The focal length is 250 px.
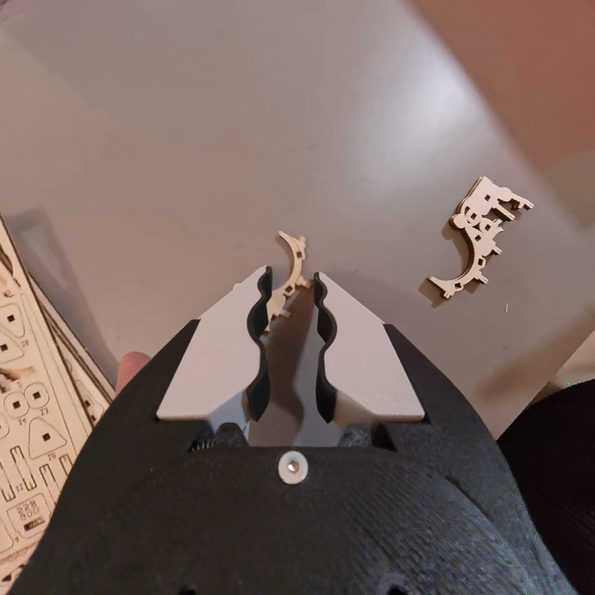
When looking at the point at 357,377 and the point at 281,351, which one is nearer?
the point at 357,377

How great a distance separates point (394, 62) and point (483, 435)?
0.741 feet

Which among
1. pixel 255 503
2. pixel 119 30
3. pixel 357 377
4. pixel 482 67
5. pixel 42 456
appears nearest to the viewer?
pixel 255 503

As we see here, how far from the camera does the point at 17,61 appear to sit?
149 mm

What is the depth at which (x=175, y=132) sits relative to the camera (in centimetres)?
15.6

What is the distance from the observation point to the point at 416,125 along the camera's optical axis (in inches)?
6.71

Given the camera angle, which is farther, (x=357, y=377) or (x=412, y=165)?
(x=412, y=165)

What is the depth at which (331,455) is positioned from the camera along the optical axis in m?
0.052

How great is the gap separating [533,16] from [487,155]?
11.6 centimetres

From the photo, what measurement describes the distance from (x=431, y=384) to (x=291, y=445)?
0.108 meters

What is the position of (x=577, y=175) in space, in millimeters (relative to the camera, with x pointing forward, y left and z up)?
(178, -200, 87)

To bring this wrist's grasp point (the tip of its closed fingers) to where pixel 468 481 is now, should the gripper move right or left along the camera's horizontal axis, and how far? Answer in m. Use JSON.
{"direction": "right", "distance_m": 0.035}

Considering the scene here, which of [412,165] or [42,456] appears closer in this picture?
[42,456]

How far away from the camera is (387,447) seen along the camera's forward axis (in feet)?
0.203

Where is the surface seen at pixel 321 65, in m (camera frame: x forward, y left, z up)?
(0.167, -0.016, 0.155)

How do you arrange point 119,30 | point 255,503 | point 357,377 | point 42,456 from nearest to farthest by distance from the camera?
point 255,503 → point 357,377 → point 42,456 → point 119,30

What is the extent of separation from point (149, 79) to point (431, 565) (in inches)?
9.50

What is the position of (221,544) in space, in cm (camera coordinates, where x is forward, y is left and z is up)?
(4.1, 1.2, -4.0)

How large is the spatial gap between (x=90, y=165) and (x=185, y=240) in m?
0.071

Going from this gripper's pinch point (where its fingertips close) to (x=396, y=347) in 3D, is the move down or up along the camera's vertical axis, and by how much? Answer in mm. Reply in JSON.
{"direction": "down", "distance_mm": 31}

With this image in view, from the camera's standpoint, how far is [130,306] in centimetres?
14.6

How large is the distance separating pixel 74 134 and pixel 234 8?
5.17 inches

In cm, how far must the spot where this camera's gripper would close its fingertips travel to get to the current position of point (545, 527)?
22.9

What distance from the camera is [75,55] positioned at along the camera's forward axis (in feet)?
0.502

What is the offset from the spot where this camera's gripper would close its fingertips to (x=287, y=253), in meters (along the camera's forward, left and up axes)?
(0.004, 0.006, 0.013)

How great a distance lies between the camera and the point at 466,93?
175mm

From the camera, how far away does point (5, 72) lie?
148mm
